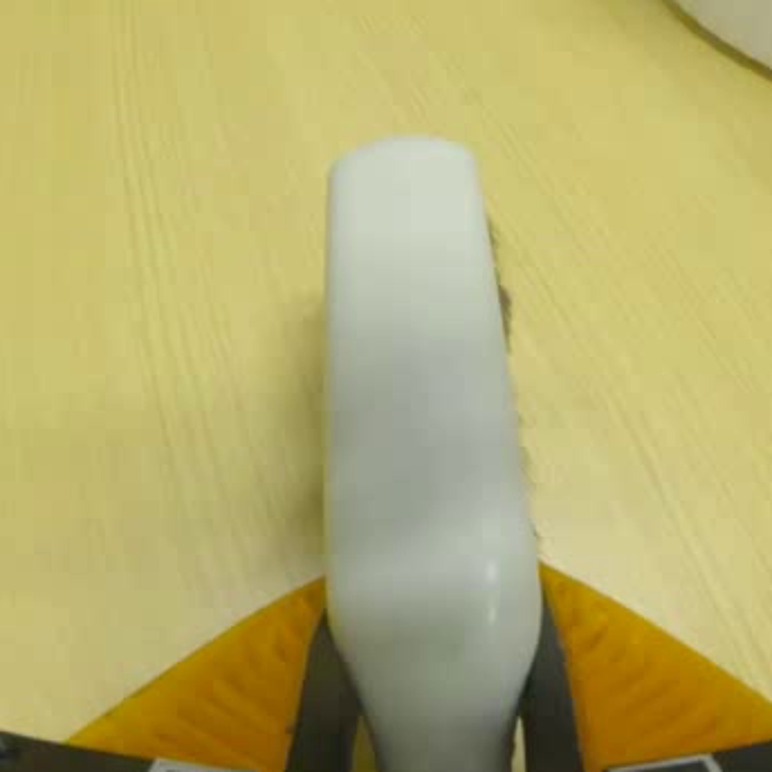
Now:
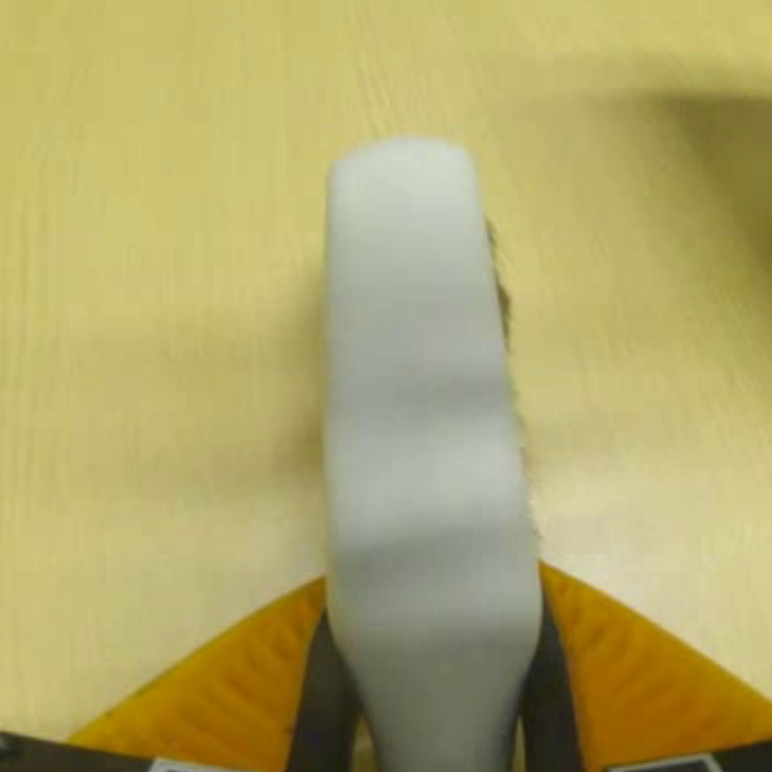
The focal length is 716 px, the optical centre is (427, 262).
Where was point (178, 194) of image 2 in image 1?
out of view
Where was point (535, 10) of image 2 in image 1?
[297, 44]
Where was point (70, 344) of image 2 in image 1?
out of view
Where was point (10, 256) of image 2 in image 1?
out of view
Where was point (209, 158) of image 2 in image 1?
out of view
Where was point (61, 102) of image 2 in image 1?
out of view
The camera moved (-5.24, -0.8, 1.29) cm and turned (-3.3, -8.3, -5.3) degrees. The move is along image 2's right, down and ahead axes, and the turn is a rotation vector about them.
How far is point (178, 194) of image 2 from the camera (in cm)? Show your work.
Same point in image 1: out of view, so can't triangulate
Depth by eye ≈ 24.5 cm
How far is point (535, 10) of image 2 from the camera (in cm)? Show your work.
Same point in image 1: (297, 44)
Lens distortion: too large to triangulate
Depth by eye ≈ 30.8 cm
